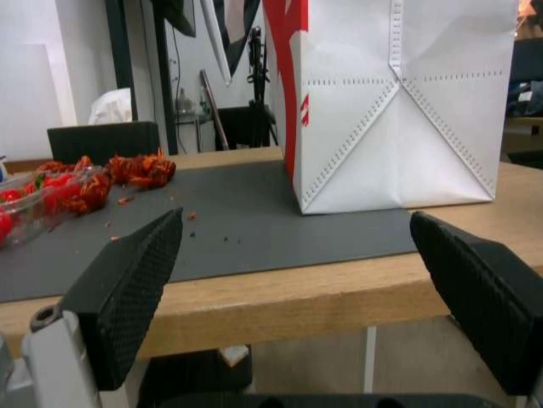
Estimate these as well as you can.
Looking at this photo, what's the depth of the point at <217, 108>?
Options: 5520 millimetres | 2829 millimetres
2829 millimetres
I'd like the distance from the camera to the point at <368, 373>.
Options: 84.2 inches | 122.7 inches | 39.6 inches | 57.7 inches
39.6 inches
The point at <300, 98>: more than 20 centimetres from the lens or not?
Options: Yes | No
Yes
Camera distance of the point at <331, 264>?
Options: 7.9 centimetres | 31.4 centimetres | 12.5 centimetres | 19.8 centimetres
19.8 centimetres
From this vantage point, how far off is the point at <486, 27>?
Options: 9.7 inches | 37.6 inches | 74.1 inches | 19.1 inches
9.7 inches
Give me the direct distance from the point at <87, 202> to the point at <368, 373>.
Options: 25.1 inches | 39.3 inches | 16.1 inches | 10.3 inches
39.3 inches
